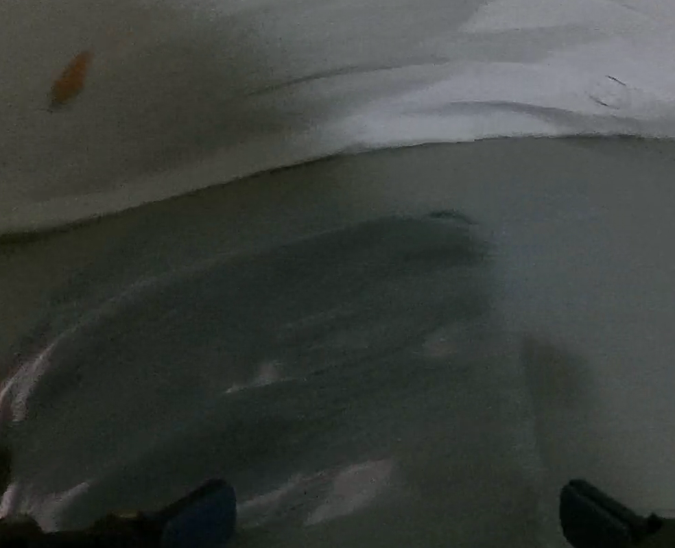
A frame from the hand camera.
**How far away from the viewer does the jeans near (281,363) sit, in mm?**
289 mm

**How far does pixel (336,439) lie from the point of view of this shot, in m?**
0.242 m

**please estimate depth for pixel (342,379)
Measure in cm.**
26.9 cm

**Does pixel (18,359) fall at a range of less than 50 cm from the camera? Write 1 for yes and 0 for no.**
1

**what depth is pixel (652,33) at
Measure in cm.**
30.4 cm

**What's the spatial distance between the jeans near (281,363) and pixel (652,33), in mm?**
353 mm

